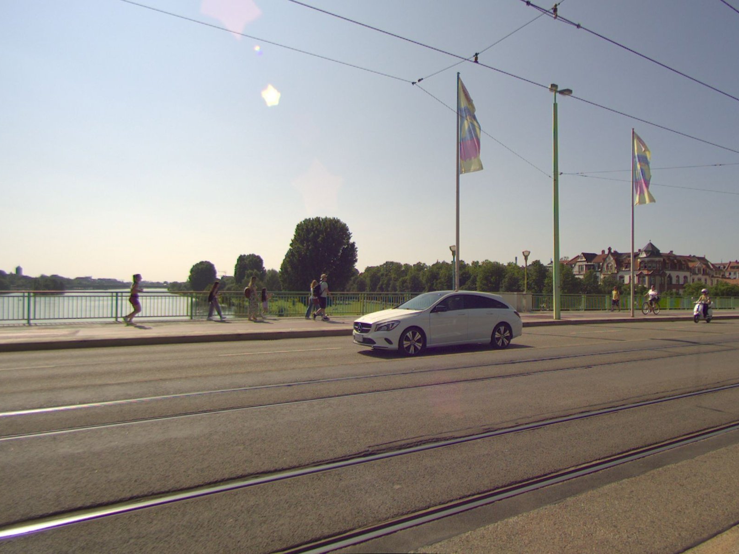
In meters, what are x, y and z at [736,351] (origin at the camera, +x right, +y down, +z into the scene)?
(8.13, 1.58, 9.59)

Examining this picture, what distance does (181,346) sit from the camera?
11691mm

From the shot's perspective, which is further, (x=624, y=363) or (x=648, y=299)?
(x=648, y=299)

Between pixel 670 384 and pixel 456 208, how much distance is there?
1297 centimetres

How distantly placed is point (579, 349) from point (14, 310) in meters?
17.4

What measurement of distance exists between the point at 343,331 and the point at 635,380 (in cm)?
1017

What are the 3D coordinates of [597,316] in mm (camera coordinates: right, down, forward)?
(11270, 1896, 21780)

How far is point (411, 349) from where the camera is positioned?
1067 centimetres

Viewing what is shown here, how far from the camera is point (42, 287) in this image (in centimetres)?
1623

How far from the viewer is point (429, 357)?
8589 millimetres

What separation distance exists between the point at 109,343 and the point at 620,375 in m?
12.1

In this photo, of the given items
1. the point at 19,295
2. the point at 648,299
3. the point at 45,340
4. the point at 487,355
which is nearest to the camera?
the point at 487,355

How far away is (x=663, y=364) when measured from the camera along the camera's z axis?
7.84 m

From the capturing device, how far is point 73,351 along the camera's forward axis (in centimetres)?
1100

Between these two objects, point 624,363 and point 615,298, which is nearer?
point 624,363

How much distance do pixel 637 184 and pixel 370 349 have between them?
67.0ft

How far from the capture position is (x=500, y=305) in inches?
453

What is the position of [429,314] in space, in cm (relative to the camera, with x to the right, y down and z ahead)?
(142, 83, 1052)

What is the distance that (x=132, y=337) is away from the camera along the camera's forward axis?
1269cm

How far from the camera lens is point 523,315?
38.5 feet

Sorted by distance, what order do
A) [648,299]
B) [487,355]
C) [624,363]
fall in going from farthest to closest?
[648,299] > [487,355] > [624,363]

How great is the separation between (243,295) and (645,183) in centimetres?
2100

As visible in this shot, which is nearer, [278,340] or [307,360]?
[307,360]
